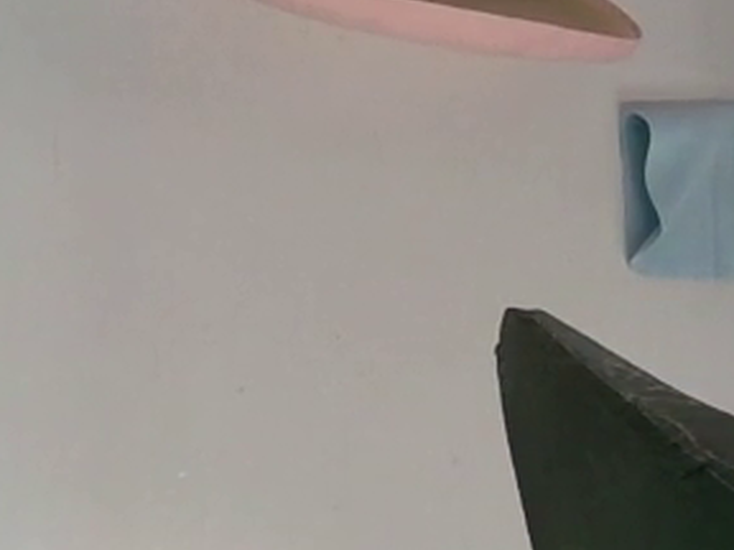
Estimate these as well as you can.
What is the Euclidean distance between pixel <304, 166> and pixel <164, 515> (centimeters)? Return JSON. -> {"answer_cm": 11.3}
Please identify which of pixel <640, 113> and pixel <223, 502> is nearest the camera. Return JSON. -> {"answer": "pixel <223, 502>"}
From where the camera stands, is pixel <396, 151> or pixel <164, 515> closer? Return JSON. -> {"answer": "pixel <164, 515>"}
